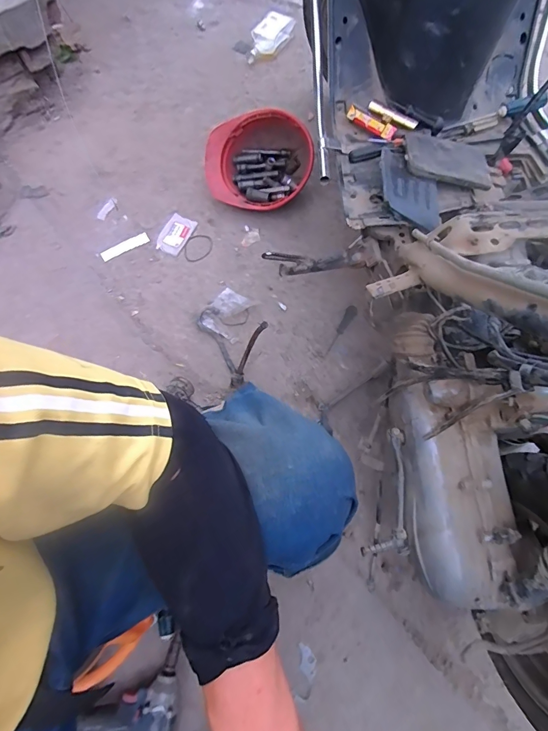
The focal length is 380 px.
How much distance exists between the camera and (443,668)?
0.672 metres

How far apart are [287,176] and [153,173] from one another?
381 mm

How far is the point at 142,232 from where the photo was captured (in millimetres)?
1007

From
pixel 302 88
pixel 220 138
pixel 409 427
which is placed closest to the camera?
pixel 409 427

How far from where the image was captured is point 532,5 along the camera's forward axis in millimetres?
733

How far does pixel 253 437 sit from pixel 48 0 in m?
1.296

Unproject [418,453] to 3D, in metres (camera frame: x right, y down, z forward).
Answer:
(0.200, 0.123, 0.526)

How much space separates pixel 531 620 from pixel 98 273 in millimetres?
1074

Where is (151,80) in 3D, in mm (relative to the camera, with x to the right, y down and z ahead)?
(-387, -898, 1199)

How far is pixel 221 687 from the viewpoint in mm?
250

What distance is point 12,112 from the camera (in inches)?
41.96

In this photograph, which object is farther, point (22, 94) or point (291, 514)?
point (22, 94)

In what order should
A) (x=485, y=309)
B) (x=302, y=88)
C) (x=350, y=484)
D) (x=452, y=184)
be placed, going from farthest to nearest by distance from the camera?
(x=302, y=88) > (x=452, y=184) > (x=485, y=309) > (x=350, y=484)

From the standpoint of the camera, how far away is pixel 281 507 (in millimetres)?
309

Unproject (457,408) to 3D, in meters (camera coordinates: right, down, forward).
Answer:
(0.245, 0.058, 0.509)

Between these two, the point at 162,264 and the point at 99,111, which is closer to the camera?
the point at 162,264

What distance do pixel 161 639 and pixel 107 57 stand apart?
165.2 centimetres

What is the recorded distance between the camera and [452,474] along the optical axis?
0.509 m

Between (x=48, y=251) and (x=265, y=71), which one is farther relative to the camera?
(x=265, y=71)

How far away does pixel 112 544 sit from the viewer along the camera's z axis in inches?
13.27

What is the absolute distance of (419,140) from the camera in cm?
70.2

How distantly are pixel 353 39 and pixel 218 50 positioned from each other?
75.6 centimetres

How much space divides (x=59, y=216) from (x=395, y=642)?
1260mm
